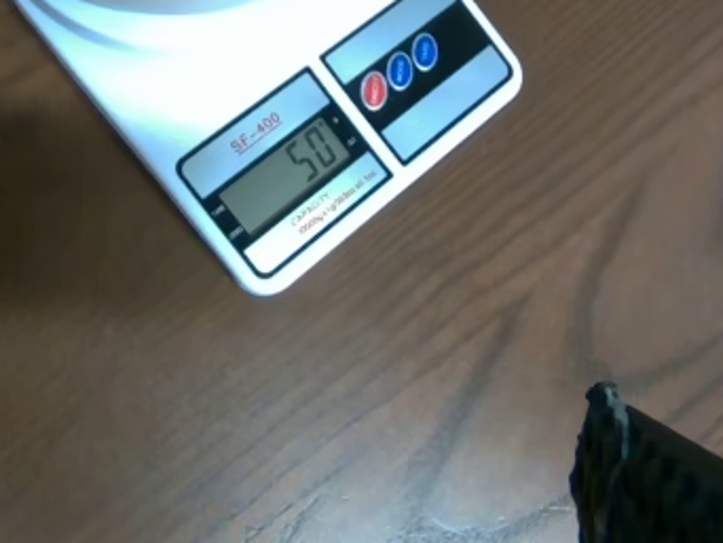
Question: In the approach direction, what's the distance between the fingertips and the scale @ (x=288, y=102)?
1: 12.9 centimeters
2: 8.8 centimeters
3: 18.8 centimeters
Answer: 3: 18.8 centimeters

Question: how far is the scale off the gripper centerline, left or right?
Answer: right: 0.4 centimeters

